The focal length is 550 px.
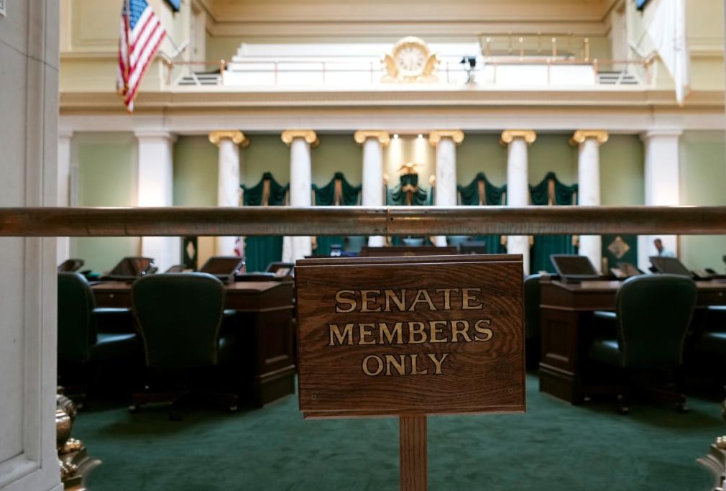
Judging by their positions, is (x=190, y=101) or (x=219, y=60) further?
(x=219, y=60)

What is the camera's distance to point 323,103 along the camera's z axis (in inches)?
614

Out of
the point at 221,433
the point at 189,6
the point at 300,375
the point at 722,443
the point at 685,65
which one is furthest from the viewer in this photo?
the point at 189,6

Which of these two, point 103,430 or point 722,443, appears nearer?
point 722,443

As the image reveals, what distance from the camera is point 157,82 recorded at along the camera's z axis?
617 inches

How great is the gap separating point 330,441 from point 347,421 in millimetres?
455

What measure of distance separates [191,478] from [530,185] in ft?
50.2

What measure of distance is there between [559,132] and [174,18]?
12.1 meters

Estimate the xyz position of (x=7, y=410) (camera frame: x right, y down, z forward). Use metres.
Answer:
(-0.87, 0.40, 1.39)

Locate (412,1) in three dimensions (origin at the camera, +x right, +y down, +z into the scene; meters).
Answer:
(1.83, -9.00, 20.43)

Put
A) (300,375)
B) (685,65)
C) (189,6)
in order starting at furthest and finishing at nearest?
(189,6)
(685,65)
(300,375)

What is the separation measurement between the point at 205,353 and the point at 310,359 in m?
3.30

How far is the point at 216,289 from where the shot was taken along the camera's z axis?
407 cm

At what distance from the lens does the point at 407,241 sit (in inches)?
453

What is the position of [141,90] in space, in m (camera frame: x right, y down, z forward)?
(-6.03, -4.25, 15.51)

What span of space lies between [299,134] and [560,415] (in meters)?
13.2

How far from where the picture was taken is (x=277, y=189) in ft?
53.7

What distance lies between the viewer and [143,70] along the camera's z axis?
12.9m

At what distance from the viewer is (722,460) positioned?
2.53m

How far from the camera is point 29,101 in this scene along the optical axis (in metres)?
1.48

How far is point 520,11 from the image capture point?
65.9ft

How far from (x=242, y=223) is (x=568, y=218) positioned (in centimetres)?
67

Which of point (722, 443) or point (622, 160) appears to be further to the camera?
point (622, 160)
